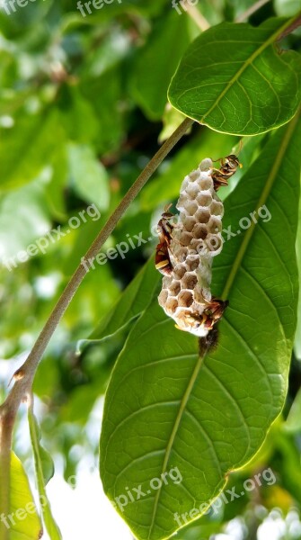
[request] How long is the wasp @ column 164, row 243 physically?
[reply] 1.5 cm
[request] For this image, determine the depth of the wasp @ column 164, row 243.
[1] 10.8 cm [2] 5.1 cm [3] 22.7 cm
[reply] 3
